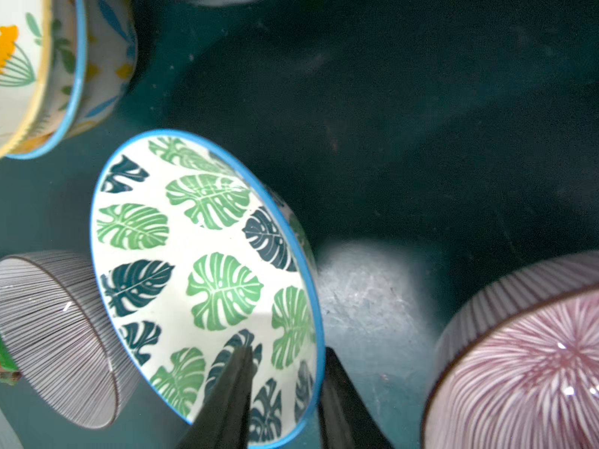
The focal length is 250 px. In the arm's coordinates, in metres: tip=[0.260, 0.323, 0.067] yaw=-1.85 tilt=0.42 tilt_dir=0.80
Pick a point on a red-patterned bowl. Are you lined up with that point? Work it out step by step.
Red-patterned bowl: pixel (530, 385)
Going straight down, the gripper lands at: (293, 324)
Offset right in the picture ≈ 0.097 m
Offset up in the picture ≈ -0.016 m
Picture right, in the arm's axes = (cos(yaw), sin(yaw)) = (cos(-1.85), sin(-1.85)) = (-0.276, -0.961)
Picture up, in the arm's axes = (-sin(yaw), cos(yaw)) = (0.961, -0.276)
Move = offset right × picture right + offset up × picture up = 0.097 × (-0.276, -0.961) + (-0.016) × (0.961, -0.276) = (-0.042, -0.089) m
Goal = tip + move = (0.260, 0.323) + (-0.042, -0.089) = (0.218, 0.234) m
Distance to move = √((-0.042)² + (-0.089)²) = 0.098 m
Lined up (within 0.02 m)? 0.098 ≥ 0.02, so no
